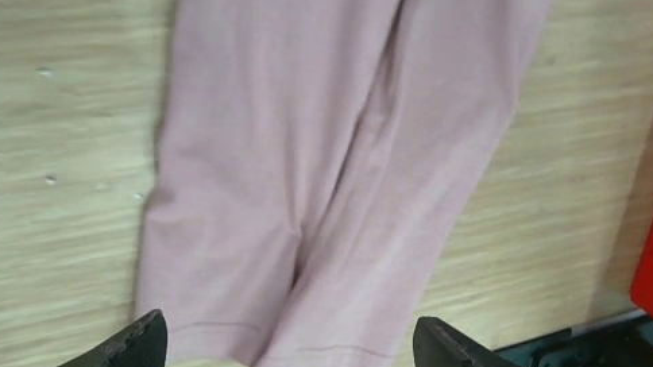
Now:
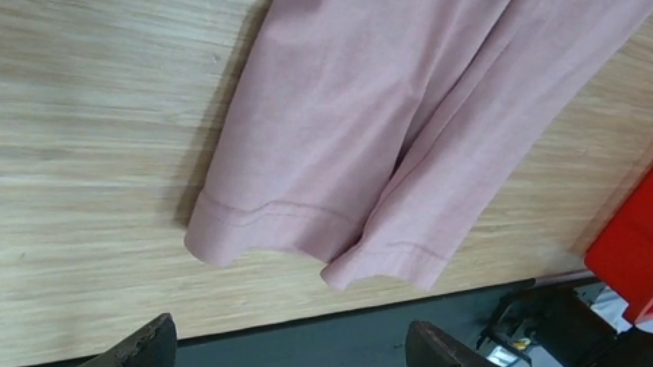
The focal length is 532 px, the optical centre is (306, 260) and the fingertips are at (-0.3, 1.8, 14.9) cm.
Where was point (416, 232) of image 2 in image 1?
[348, 336]
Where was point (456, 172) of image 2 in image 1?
[364, 284]
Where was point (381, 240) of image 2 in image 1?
[288, 347]
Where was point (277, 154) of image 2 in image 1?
[177, 291]
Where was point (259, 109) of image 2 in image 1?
[153, 266]
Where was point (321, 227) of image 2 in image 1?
[244, 339]
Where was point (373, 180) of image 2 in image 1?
[277, 298]
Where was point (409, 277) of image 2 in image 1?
out of view
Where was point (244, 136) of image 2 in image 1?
[146, 285]
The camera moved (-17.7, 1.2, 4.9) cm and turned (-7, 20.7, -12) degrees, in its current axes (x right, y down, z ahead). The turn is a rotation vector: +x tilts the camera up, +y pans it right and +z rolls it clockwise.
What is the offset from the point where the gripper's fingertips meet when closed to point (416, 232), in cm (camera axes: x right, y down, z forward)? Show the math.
Match in image 1: (348, 336)
Lens distortion: small
Corrected for the turn = (348, 336) rotated by (7, -20.7, 12) degrees = (143, 259)
Parallax in x = 143 - 416 = -273 px
Pixels from centre = 143 - 306 = -163 px
Depth = (focal length * move right - pixels from centre * move ahead) / parallax = (532 * (-17.7) - (-163) * 4.9) / (-273) = (-9416.4 - (-798.7)) / (-273) = -8617.7 / (-273) = 31.6 cm
Right of the camera = (x - centre x) * depth / focal length = (416 - 306) * 31.6 / 532 = 6.5 cm
Down from the camera = (y - centre y) * depth / focal length = (232 - 260) * 31.6 / 532 = -1.7 cm
From the fingertips = (right, down, depth) - fingertips = (6.5, -1.7, 31.6) - (-0.3, 1.8, 14.9) = (6.8, -3.5, 16.7) cm
Between the fingers? no
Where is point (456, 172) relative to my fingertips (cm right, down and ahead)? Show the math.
Match in image 1: (364, 284)
Lens distortion: small
Corrected for the turn = (364, 284) rotated by (7, -20.7, 12) degrees = (170, 210)
Parallax in x = 170 - 456 = -286 px
Pixels from centre = 170 - 306 = -136 px
Depth = (focal length * move right - pixels from centre * move ahead) / parallax = (532 * (-17.7) - (-136) * 4.9) / (-286) = (-9416.4 - (-666.4)) / (-286) = -8750 / (-286) = 30.6 cm
Right of the camera = (x - centre x) * depth / focal length = (456 - 306) * 30.6 / 532 = 8.6 cm
Down from the camera = (y - centre y) * depth / focal length = (172 - 260) * 30.6 / 532 = -5.1 cm
From the fingertips = (right, down, depth) - fingertips = (8.6, -5.1, 30.6) - (-0.3, 1.8, 14.9) = (8.9, -6.9, 15.7) cm
Between the fingers? no
